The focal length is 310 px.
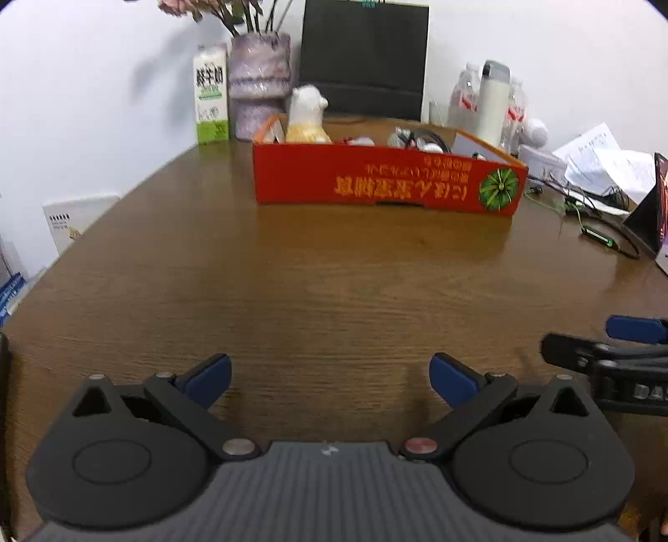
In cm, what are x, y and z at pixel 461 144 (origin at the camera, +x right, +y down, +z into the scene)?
(22.8, -23.7, 47.8)

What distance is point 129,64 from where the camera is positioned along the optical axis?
0.544 meters

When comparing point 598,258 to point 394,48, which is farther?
point 394,48

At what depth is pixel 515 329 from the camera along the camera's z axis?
0.194 m

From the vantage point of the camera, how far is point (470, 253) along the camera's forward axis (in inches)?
10.68

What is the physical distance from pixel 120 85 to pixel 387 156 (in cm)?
79.3

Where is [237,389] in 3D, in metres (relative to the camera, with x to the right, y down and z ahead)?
(-0.050, 0.059, 0.154)

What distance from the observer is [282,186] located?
0.319 m

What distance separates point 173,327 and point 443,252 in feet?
0.750

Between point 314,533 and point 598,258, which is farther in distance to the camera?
point 598,258

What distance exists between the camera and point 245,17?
428 millimetres

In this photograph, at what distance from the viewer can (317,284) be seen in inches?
8.89

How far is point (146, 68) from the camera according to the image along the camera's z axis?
1.837ft

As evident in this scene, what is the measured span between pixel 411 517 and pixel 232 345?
156 millimetres

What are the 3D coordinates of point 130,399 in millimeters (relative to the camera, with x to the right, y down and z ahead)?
(-62, 37, 76)

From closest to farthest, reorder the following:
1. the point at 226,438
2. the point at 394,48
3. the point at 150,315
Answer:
the point at 226,438 → the point at 150,315 → the point at 394,48

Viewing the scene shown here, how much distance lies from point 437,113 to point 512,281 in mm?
494

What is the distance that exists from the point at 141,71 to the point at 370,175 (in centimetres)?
73.1

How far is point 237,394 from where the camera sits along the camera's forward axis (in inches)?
5.94

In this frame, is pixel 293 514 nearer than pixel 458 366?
Yes

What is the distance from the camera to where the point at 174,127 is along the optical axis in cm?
66.8

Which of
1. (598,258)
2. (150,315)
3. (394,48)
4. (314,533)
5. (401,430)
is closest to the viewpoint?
(314,533)

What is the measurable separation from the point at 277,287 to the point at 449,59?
2.321 ft
